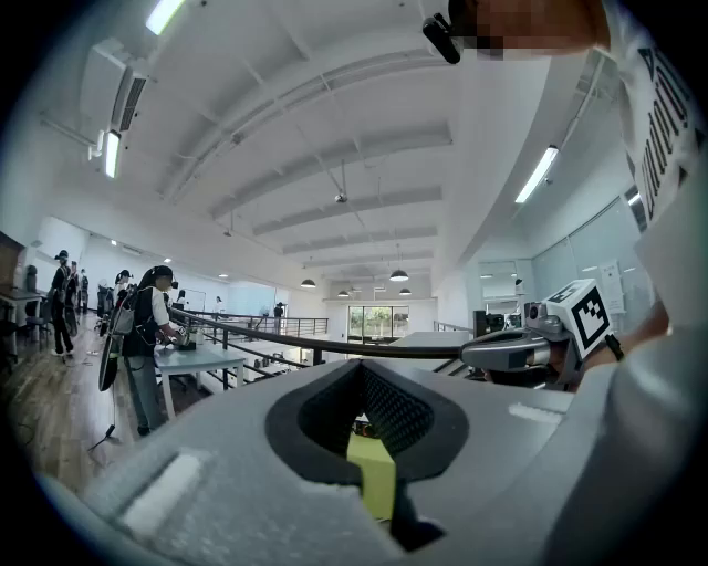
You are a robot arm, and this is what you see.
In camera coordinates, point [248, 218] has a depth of 4.30 m.
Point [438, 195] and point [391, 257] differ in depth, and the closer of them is point [438, 195].
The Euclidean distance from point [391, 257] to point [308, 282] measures 3.33 m.
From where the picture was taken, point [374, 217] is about 4.42 m away.
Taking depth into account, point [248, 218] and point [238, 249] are 1.12 m apart.
